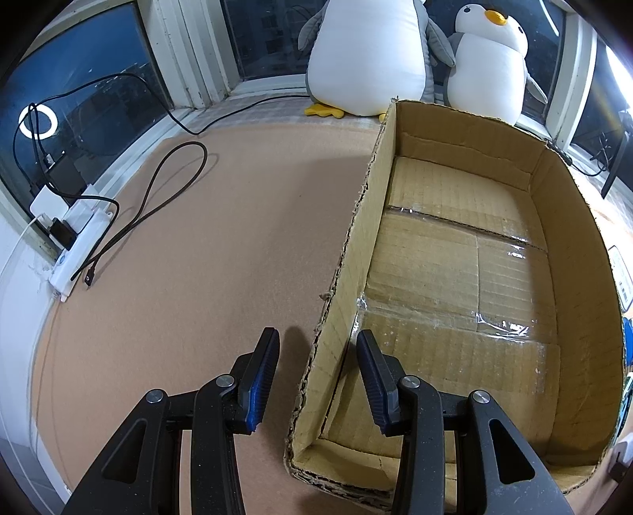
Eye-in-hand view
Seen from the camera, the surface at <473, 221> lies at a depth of 0.165 meters.
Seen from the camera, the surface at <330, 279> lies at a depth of 0.160 meters.
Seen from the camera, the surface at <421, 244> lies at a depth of 0.162 meters.
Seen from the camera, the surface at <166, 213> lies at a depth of 0.219 meters.
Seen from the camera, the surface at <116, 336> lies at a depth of 0.153 meters.
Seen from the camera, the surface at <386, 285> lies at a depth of 0.150 meters.
